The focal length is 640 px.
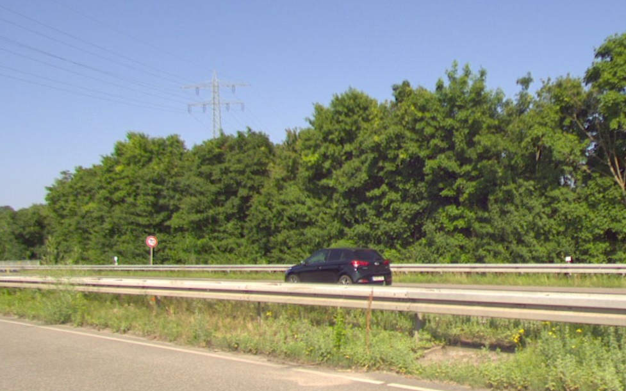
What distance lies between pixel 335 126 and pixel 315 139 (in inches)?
61.5

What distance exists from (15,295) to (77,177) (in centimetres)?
4219

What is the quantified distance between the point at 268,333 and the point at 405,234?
21455 millimetres

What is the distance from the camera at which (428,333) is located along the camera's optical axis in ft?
30.3

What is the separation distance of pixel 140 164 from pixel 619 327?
4790 centimetres

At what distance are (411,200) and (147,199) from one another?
952 inches

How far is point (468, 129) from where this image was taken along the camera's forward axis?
1127 inches

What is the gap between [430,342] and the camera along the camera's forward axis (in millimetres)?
9130

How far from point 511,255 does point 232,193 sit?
21322 millimetres

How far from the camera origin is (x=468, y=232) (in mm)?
30627

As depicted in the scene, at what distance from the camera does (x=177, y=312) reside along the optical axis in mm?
14310

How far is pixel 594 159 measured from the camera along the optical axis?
27.9m

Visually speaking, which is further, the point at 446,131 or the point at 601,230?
the point at 446,131

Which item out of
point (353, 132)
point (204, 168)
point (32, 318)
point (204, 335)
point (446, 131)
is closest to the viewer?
point (204, 335)

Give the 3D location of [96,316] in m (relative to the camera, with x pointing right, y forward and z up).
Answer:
(-4.90, 15.44, -2.74)

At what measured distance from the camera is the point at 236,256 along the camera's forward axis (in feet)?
141

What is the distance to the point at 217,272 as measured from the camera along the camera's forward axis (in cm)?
3868

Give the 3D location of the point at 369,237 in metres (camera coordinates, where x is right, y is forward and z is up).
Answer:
(3.01, 33.63, -2.14)

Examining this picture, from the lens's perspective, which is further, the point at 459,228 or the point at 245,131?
the point at 245,131

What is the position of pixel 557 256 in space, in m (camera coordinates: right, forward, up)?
(10.31, 25.75, -2.47)

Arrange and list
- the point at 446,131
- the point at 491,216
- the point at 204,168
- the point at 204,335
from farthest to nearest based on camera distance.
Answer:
the point at 204,168, the point at 446,131, the point at 491,216, the point at 204,335

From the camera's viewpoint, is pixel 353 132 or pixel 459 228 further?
pixel 353 132

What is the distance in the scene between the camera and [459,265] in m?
29.1
